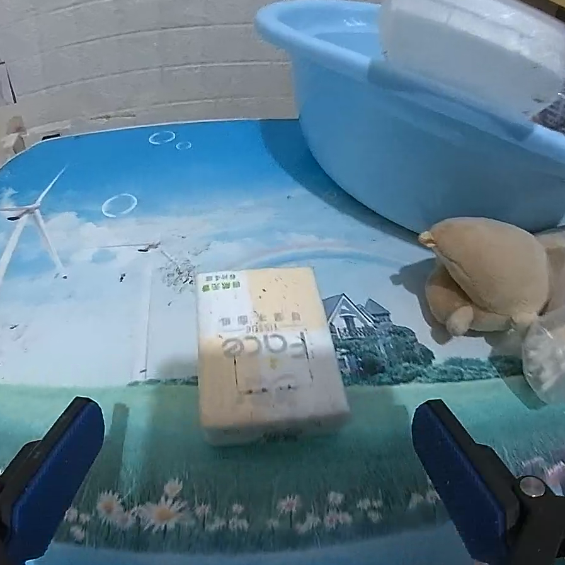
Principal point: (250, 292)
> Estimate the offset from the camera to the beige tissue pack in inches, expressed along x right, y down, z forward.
0.1, 0.8, 5.0
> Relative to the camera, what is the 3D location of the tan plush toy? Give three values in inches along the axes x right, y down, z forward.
3.5, -0.3, 5.0
